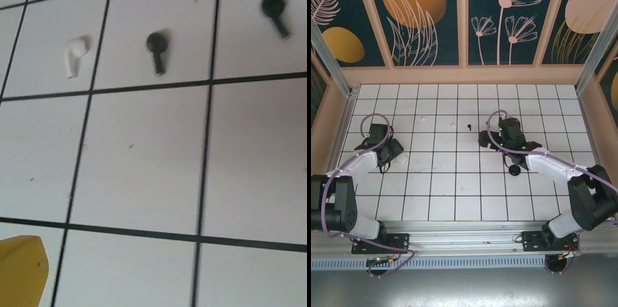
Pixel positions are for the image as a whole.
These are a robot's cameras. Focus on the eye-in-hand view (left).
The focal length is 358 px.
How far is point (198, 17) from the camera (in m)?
0.260
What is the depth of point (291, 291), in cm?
18.4
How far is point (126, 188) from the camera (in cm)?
23.9
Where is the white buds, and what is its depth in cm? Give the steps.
Location: (76, 56)
Edges: (66, 71), (84, 35)
Size in pixels = sqrt((84 - 66)^2 + (71 - 35)^2) = 40 px
Real size: about 3.5 cm
Distance = focal length * real size / size in pixels = 358 * 3.5 / 40 = 31.3 cm
